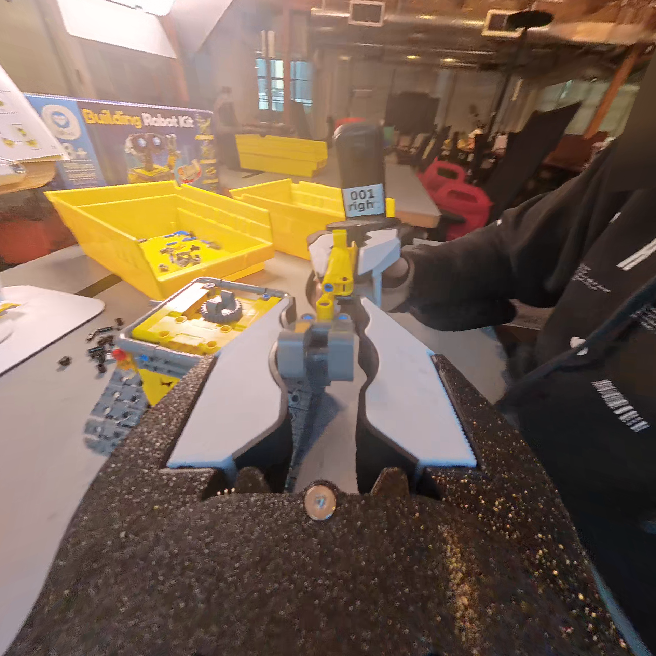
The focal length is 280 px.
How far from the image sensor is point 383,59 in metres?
4.311

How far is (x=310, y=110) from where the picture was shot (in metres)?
4.242

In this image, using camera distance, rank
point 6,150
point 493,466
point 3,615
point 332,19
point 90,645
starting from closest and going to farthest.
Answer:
point 90,645
point 493,466
point 3,615
point 6,150
point 332,19

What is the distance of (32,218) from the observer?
178.0 cm

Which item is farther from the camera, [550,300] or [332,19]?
[332,19]

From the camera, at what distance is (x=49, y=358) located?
298 millimetres

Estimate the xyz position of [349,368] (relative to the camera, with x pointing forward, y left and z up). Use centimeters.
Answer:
(8.4, -0.7, -1.2)

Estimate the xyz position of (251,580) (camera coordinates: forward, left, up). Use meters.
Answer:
(0.043, 0.012, -0.039)

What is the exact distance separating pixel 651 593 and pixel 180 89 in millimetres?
919

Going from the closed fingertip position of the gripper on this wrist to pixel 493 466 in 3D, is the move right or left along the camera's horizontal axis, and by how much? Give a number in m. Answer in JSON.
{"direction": "right", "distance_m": 0.038}

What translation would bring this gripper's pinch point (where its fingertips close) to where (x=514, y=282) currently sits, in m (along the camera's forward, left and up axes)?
(0.225, -0.256, 0.048)

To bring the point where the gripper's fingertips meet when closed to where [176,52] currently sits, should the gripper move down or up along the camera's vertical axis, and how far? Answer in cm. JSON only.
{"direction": "up", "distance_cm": 55.1}

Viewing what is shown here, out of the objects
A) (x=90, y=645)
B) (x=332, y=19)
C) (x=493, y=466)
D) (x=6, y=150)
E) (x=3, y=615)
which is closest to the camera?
(x=90, y=645)

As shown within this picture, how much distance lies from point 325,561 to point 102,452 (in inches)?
9.08

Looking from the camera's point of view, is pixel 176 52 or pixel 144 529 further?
pixel 176 52

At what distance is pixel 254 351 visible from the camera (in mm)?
96

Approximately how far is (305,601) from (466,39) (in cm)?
642.6

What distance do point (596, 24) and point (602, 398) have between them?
22.763 ft

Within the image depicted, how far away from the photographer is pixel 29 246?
70.24 inches

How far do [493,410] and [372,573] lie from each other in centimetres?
5.3

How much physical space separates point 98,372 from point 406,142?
4.821m

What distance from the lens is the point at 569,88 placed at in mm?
4537

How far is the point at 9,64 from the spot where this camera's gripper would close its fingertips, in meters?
0.644

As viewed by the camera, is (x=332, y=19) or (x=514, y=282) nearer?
(x=514, y=282)

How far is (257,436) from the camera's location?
68 millimetres

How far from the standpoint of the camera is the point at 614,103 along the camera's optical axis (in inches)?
176.36

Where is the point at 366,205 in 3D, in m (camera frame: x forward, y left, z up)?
(0.284, -0.040, 0.127)
